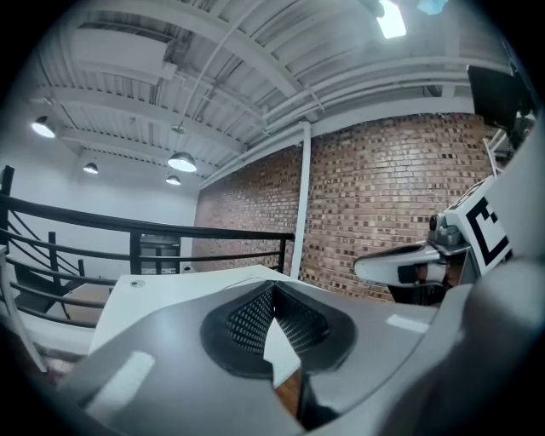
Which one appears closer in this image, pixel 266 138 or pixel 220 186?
pixel 266 138

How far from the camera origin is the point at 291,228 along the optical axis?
1.66m

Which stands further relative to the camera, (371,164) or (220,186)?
(220,186)

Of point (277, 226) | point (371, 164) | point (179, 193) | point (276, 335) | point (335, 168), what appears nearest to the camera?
point (276, 335)

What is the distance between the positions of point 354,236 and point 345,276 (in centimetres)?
41.4

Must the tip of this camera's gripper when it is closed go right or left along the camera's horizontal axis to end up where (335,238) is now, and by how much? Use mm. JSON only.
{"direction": "right", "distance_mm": 664}

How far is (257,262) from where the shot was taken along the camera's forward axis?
2048 millimetres

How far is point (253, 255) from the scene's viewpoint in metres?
1.21

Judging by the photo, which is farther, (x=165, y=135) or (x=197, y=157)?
(x=197, y=157)

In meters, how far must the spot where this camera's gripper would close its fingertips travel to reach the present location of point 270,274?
0.65

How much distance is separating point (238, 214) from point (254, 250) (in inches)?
35.63

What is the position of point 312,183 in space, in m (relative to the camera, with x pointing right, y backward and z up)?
(0.521, -1.523, 0.426)

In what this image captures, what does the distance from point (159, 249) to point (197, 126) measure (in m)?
4.79

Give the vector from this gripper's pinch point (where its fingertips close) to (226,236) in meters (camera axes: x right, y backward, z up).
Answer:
(-0.366, -0.874, -0.096)

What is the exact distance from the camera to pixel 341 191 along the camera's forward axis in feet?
4.14

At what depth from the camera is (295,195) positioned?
1.70 meters

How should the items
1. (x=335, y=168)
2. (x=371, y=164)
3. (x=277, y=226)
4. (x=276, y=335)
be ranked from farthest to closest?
(x=277, y=226)
(x=335, y=168)
(x=371, y=164)
(x=276, y=335)

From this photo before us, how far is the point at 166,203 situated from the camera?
13.806ft

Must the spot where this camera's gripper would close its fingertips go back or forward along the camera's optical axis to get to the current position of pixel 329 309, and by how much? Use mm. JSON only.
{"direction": "back", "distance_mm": 51}

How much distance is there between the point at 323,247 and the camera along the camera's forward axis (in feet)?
4.35

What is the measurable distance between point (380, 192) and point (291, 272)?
1.25 meters

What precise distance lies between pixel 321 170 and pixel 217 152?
10.078ft

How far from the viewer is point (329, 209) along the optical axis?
1.33m

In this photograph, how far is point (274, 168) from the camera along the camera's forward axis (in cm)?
206.3

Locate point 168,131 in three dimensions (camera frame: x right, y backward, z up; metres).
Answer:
(-2.447, -2.210, 2.055)

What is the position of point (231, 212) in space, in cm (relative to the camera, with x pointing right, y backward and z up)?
(-92.4, -289.2, 12.0)

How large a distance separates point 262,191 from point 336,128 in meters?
1.47
